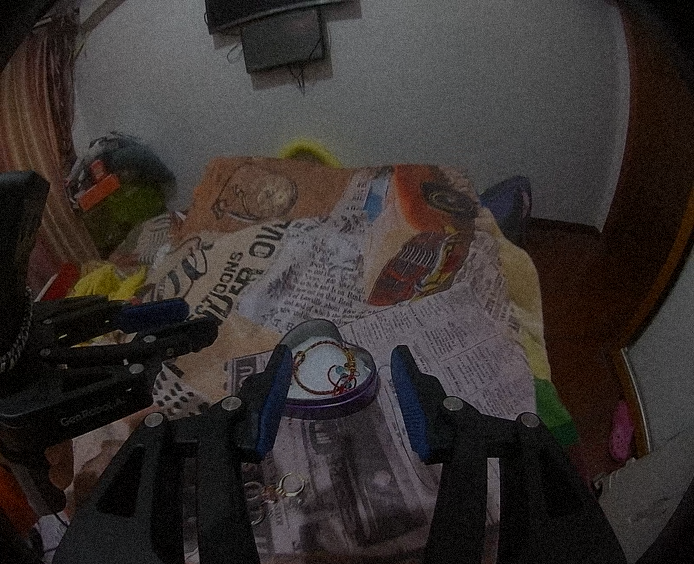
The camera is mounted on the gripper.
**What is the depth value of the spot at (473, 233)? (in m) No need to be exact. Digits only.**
0.46

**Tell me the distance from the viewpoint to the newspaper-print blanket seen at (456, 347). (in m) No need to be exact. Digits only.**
0.25

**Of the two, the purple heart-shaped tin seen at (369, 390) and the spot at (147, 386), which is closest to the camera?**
spot at (147, 386)

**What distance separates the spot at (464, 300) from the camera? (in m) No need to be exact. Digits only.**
0.31

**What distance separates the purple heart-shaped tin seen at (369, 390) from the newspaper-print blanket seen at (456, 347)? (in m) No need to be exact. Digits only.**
0.11

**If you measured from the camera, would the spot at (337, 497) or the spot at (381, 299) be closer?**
spot at (337, 497)

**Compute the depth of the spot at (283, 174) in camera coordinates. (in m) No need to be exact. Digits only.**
0.64

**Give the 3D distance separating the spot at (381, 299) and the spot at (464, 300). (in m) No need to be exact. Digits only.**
0.11

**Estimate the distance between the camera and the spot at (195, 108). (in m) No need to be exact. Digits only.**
1.10

